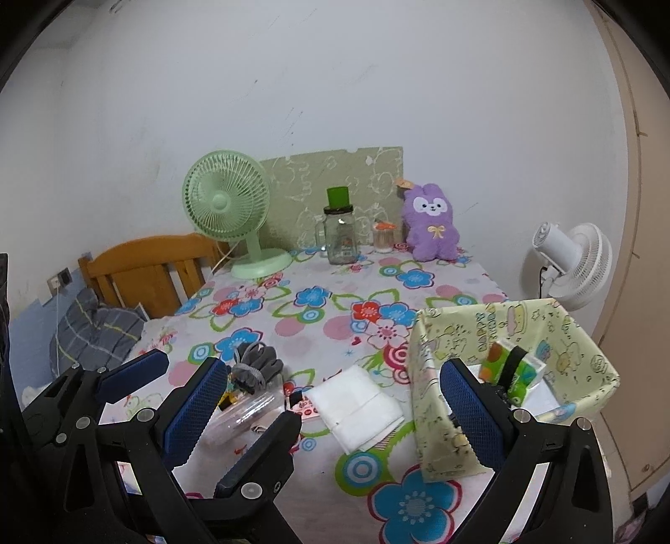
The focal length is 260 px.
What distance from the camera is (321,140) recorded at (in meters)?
0.637

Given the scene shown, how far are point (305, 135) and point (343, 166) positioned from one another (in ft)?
0.458

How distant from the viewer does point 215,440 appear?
0.243m

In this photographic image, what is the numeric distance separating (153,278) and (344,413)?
3.201ft

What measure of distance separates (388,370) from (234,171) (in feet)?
1.577

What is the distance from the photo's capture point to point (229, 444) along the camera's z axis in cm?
23.9

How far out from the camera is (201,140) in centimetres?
64.2

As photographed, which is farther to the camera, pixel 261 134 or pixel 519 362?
pixel 261 134

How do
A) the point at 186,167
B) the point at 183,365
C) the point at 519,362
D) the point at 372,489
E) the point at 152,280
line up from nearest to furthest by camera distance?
the point at 372,489 < the point at 519,362 < the point at 183,365 < the point at 186,167 < the point at 152,280

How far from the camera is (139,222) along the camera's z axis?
0.780 metres

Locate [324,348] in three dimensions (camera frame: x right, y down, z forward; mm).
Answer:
(-12, 92, 379)

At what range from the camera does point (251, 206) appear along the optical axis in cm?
52.8

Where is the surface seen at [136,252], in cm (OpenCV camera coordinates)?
(-78.8, -14.0, 80.8)

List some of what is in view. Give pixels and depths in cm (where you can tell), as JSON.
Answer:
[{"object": "green cap", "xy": [338, 197], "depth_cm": 58.6}, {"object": "pale patterned box", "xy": [447, 342], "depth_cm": 27.1}, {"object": "grey glove", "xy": [256, 366], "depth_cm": 26.5}, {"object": "green desk fan", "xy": [235, 209], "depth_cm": 52.0}, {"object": "purple plush toy", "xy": [431, 228], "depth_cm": 59.1}, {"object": "white fan", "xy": [574, 264]}]

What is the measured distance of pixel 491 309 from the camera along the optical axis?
0.823 feet

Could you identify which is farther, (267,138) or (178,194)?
(178,194)

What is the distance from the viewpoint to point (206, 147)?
0.652 meters

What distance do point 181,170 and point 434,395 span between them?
908mm
